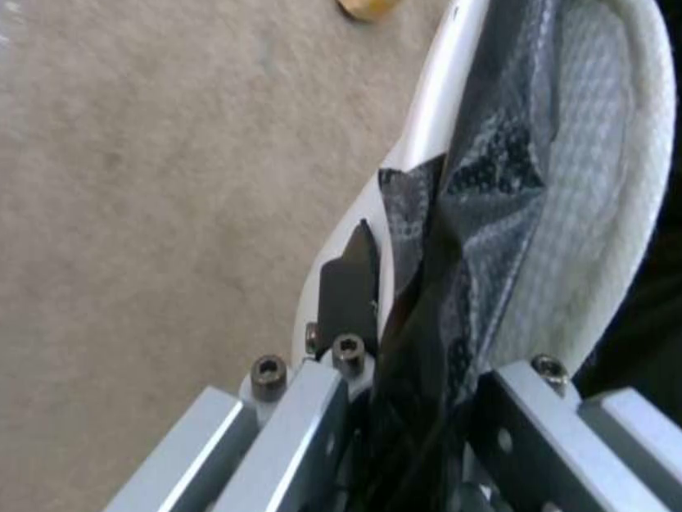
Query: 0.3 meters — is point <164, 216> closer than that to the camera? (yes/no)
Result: no
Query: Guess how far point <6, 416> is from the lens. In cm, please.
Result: Roughly 31.2 centimeters from the viewpoint.
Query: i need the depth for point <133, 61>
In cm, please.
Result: Roughly 44.4 centimeters from the viewpoint.
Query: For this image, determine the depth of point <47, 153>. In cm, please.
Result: About 37.6 centimeters.
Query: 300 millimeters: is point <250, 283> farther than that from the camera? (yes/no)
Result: yes
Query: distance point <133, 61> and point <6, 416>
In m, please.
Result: My estimate is 0.290 meters.
